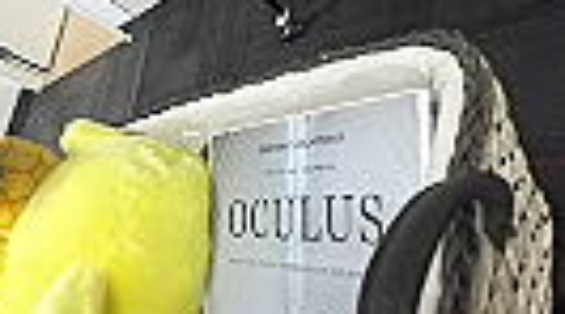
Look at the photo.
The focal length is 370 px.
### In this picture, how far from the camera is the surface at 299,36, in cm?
123.1

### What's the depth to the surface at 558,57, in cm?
72.9

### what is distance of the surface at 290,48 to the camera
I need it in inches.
48.9

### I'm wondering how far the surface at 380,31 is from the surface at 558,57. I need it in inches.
17.2

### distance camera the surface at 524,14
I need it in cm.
79.4

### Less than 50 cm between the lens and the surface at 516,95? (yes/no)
no

